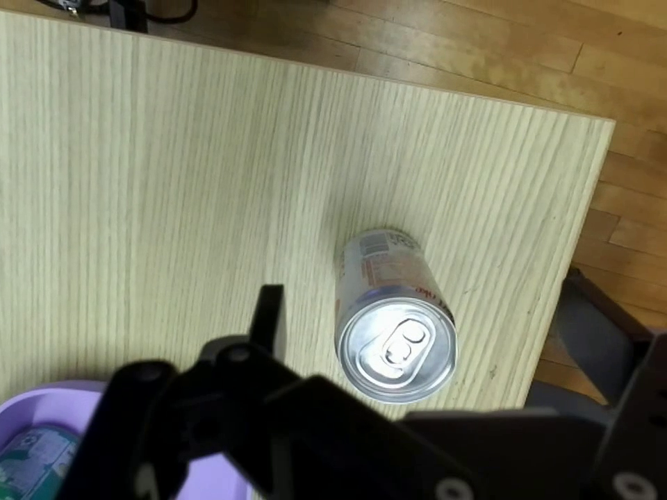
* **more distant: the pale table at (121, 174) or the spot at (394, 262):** The pale table at (121, 174).
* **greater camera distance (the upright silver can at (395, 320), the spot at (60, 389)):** The spot at (60, 389).
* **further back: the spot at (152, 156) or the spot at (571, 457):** The spot at (152, 156).
